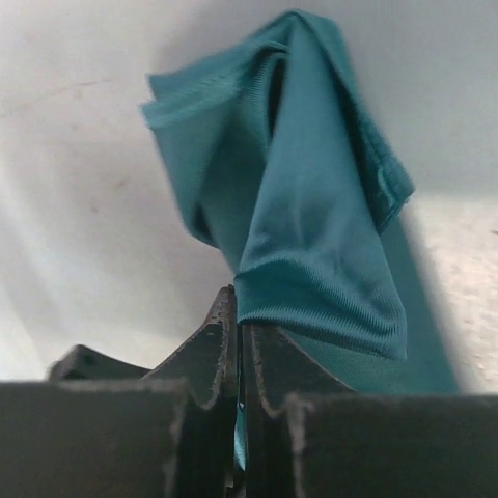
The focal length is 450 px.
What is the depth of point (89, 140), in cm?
22.8
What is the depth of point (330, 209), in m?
0.132
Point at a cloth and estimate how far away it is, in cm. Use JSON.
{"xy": [292, 186], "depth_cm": 13.0}
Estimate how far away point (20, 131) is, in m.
0.258
